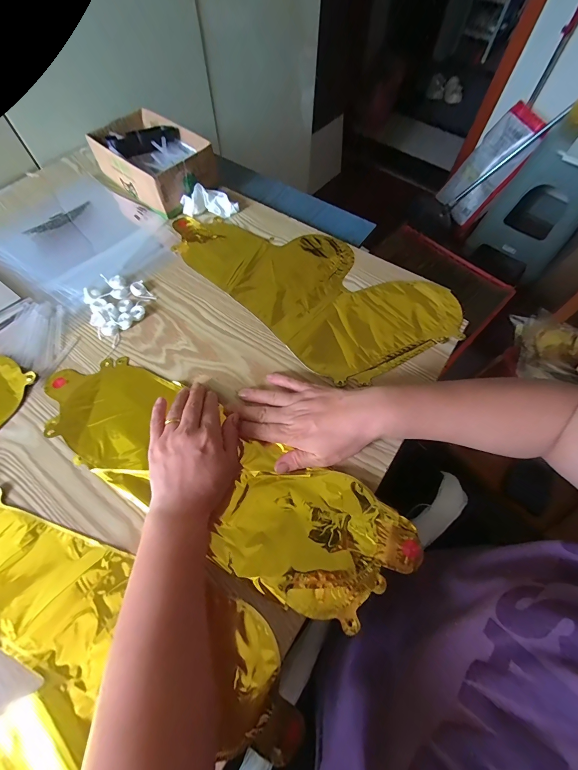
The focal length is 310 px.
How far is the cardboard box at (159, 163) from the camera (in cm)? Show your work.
Edge pixels: (100, 128), (214, 186)
Physical size ~ 22.8 cm
Size in the image = sqrt((214 - 100)**2 + (186 - 128)**2) = 128 px
Distance = focal length * physical size / size in the image = 310 * 22.8 / 128 = 55.2 cm
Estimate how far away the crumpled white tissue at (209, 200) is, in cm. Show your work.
Edge pixels: (182, 195), (235, 213)
Physical size ~ 9.4 cm
Size in the image = sqrt((235 - 182)**2 + (213 - 195)**2) = 56 px
Distance = focal length * physical size / size in the image = 310 * 9.4 / 56 = 52.0 cm
